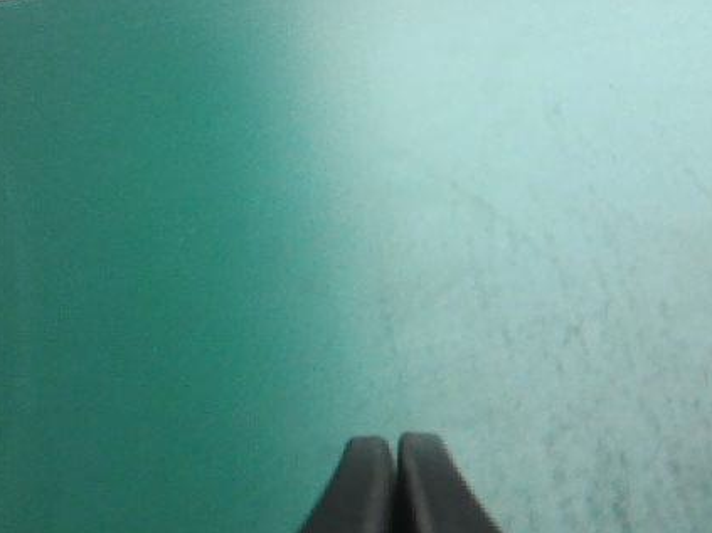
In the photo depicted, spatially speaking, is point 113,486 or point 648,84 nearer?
point 113,486

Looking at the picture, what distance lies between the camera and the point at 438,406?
32.3 cm

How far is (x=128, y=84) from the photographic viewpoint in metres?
0.477

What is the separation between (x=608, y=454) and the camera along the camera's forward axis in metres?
0.303

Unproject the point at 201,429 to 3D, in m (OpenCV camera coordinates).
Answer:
(-0.060, 0.063, 0.324)

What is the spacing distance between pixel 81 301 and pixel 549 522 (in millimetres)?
219

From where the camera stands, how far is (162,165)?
428 millimetres

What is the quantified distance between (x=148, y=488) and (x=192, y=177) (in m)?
0.169

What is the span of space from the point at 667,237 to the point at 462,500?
0.305m

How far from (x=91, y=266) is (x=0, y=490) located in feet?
0.360

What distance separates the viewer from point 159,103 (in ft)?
1.518

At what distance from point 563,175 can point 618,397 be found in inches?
4.96

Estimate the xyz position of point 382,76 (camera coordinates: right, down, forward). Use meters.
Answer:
(0.015, -0.106, 0.464)

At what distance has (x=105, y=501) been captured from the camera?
30.7cm

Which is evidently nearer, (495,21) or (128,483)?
(128,483)

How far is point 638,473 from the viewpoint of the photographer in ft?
0.977

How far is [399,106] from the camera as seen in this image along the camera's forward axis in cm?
44.6

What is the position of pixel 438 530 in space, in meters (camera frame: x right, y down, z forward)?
(0.009, 0.028, 0.088)

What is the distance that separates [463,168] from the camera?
0.410m

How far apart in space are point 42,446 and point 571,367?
0.682 ft

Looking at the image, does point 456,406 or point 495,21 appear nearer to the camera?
point 456,406
